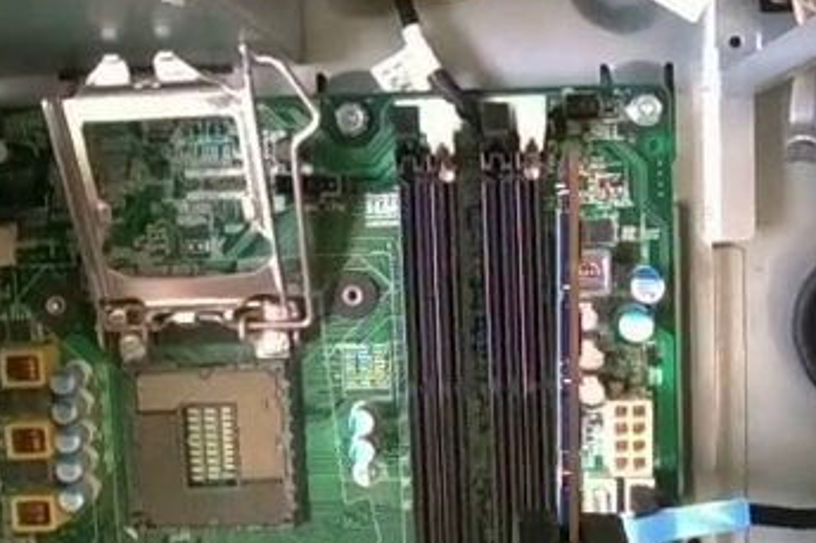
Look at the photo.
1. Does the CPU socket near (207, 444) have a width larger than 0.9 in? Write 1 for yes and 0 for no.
1
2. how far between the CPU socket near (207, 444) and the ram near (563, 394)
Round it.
Around 4 in.
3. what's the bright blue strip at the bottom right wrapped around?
it's wrapped around a black cable.
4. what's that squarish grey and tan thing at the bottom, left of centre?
it's an empty cpu socket.
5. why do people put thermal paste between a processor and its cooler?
to help heat transfer
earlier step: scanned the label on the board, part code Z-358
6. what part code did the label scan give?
the part code was Z-358.
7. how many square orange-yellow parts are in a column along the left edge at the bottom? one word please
three
